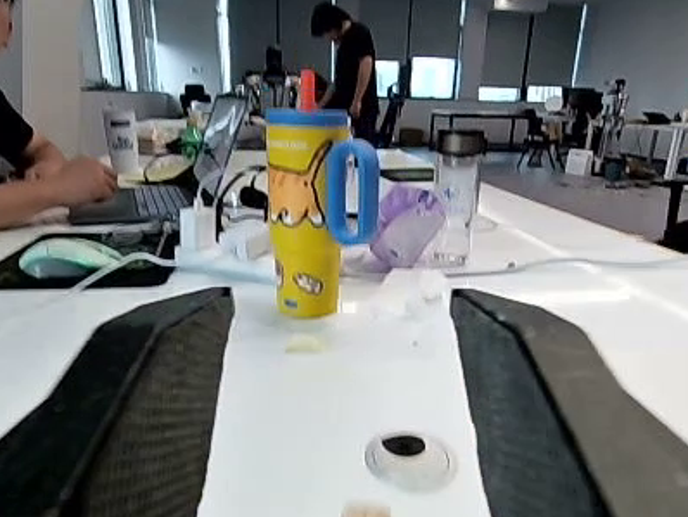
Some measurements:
(1) please estimate depth for the spot at x=448, y=140
Options: 1.121 metres | 1.801 metres | 0.698 metres | 2.893 metres
Solution: 0.698 metres
(2) distance from camera to the spot at x=149, y=398?
Options: 0.045 metres | 0.066 metres
Solution: 0.066 metres
(3) camera to the spot at x=234, y=265 distance pls
Options: 0.467 metres | 0.661 metres
Solution: 0.661 metres
(4) How far from the camera would you say the spot at x=367, y=203 is?
Options: 0.758 metres | 0.493 metres
Solution: 0.493 metres
(5) Is the camera more than 0.1 metres away from the spot at x=583, y=363?
Options: Yes | No
Solution: No
(6) What's the distance to the spot at x=177, y=369 from the camera position?
Options: 0.035 metres | 0.156 metres | 0.017 metres | 0.074 metres
Solution: 0.074 metres
(7) Does the spot at x=286, y=178 sit beyond the 0.3 metres mark from the camera?
Options: No | Yes
Solution: Yes
(8) Length of the straight line joining the spot at x=583, y=363 and the spot at x=367, y=203?
Options: 0.433 metres | 0.244 metres
Solution: 0.433 metres
